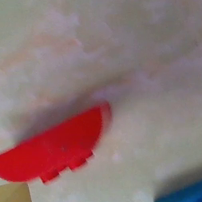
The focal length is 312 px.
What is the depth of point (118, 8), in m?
0.182
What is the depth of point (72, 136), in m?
0.149
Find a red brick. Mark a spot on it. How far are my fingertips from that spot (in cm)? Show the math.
Where the fingertips would meet: at (129, 194), depth ≈ 9.3 cm
Red brick: at (51, 148), depth ≈ 15.0 cm
Forward = object depth − fingertip depth = 15.0 − 9.3 = 5.7 cm
Right of the fingertips ≈ -3.7 cm
Down from the fingertips ≈ 0.0 cm
Straight-line distance = √(forward² + right² + down²) = √(5.7² + (-3.7)² + 0.0²) = 6.8 cm
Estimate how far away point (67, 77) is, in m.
0.184
